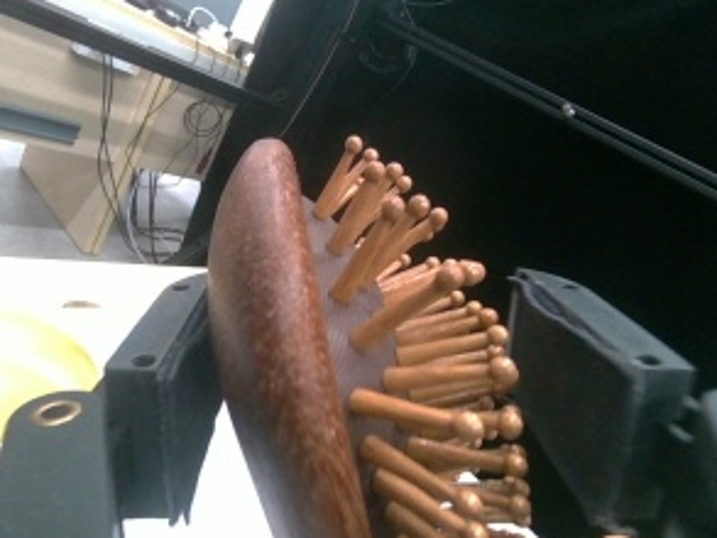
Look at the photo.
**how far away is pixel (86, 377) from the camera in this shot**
~21.2 centimetres

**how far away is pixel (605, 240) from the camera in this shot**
~114.1 centimetres

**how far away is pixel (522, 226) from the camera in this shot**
~124.6 centimetres

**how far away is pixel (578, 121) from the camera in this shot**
~113.3 centimetres

